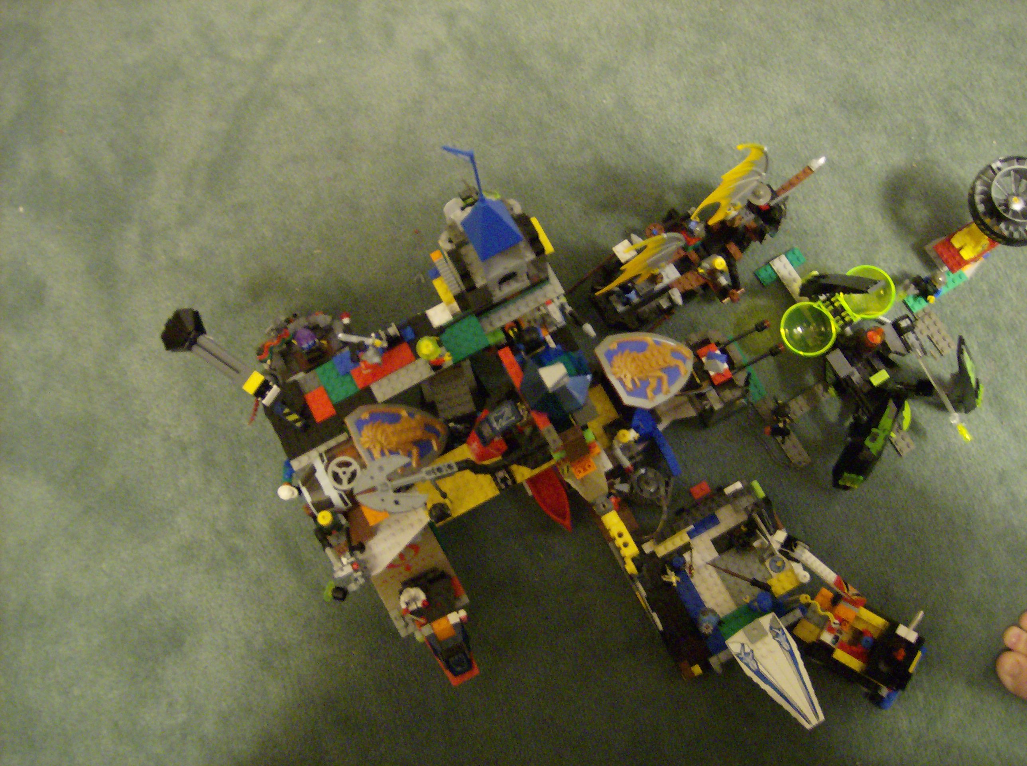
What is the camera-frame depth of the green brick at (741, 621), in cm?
95.2
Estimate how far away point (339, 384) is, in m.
0.863
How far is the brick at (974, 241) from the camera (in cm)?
98.5
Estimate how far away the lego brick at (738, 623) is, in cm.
95.2
